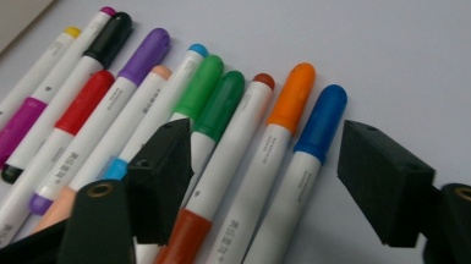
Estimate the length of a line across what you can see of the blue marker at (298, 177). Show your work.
Physical size ~ 1.4 cm
Edges: (287, 172), (313, 184)
Size in the image = sqrt((313 - 287)**2 + (184 - 172)**2) = 29 px
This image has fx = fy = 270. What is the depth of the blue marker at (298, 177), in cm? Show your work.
Distance from the camera = focal length * physical size / size in the image = 270 * 1.4 / 29 = 13.0 cm
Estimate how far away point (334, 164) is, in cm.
14.7
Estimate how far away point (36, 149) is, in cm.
15.9
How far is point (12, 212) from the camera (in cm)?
14.3
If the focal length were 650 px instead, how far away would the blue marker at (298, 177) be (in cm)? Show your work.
Distance from the camera = focal length * physical size / size in the image = 650 * 1.4 / 29 = 31.4 cm
